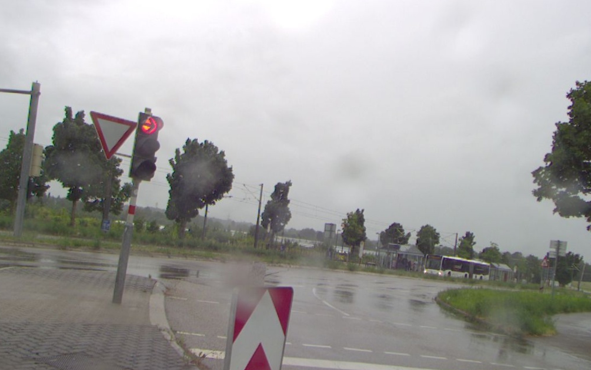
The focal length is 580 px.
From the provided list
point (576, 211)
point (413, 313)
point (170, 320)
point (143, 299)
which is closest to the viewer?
point (170, 320)

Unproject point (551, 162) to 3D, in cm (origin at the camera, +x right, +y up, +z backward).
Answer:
(957, 75, -2190)

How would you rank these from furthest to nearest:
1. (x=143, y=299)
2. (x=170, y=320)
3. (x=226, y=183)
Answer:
(x=226, y=183)
(x=143, y=299)
(x=170, y=320)

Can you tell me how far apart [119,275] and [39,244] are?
8046mm

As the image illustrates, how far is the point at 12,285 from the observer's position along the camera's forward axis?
10439mm

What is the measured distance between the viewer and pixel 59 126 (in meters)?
42.4

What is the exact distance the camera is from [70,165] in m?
42.5

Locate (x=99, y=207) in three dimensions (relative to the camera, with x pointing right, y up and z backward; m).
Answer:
(-20.86, -2.40, -61.54)

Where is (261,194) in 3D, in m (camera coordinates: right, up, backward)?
(-3.63, -1.04, -62.77)

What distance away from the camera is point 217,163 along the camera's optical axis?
50.8 m

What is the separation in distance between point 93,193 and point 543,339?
53.7 m

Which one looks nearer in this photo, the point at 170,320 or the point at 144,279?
the point at 170,320

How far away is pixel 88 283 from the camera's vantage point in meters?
12.1

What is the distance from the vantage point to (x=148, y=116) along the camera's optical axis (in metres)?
10.2

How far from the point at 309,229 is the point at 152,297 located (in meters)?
9.85

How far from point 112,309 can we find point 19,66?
3997mm

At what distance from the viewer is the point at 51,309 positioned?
8.54 m

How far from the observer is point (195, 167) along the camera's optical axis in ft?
164

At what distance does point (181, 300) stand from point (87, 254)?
1001 cm

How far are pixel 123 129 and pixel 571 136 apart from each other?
15.1m

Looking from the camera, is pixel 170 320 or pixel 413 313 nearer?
pixel 170 320

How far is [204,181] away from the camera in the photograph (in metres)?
49.3

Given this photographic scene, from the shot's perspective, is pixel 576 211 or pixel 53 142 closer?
pixel 576 211
